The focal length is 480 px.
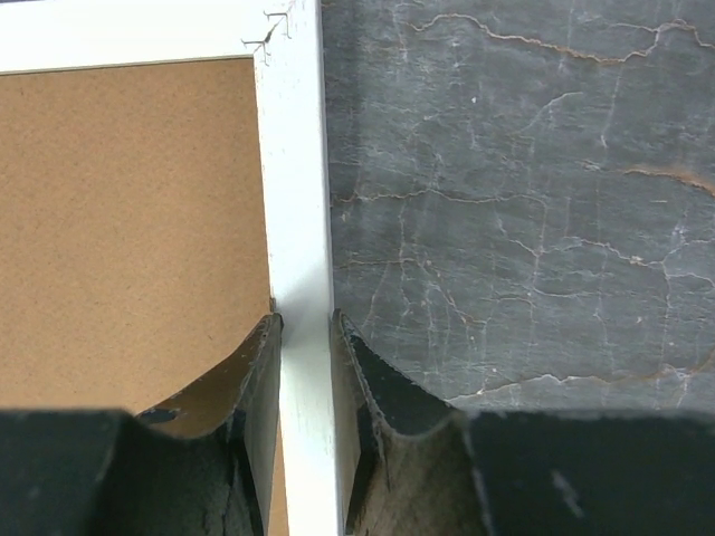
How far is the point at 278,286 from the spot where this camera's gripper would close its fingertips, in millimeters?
14

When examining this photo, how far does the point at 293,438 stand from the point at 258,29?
0.13 meters

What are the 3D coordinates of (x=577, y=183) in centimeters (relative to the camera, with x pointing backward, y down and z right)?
(-16.4, -2.7, 7.1)

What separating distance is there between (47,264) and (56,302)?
0.045 feet

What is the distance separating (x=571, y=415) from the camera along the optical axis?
0.04m

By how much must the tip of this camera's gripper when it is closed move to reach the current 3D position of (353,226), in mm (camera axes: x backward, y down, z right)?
(-18, -32, 15)

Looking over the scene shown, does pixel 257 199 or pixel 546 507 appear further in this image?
pixel 257 199

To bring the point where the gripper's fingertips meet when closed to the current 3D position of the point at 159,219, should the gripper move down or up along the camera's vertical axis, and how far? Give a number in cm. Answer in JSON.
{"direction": "up", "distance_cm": 3.3}

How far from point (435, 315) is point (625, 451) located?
0.14 m

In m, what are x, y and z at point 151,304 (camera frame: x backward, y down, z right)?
(-0.159, 0.012, -0.071)

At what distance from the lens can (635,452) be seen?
0.03 metres

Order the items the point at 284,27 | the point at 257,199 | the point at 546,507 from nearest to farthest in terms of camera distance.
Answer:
the point at 546,507 → the point at 284,27 → the point at 257,199

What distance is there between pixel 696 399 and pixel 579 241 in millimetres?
75

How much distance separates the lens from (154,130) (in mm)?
145

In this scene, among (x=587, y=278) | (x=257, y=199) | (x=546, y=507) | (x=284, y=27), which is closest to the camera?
(x=546, y=507)

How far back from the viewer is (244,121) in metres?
0.14

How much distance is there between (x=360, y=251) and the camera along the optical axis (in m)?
0.17

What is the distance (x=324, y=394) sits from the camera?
158 millimetres

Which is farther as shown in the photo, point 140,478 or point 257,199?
point 257,199

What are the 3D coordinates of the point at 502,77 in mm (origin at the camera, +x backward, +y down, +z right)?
(-155, -59, 44)

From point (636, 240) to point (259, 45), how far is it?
136 mm

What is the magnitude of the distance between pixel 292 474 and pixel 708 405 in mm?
151

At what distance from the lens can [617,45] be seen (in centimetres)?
15.4

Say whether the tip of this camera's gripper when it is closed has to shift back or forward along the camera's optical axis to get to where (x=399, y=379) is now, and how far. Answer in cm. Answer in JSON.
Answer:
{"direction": "back", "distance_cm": 5.4}

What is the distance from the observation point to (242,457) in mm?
65

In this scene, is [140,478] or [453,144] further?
[453,144]

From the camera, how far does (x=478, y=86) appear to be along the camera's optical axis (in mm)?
156
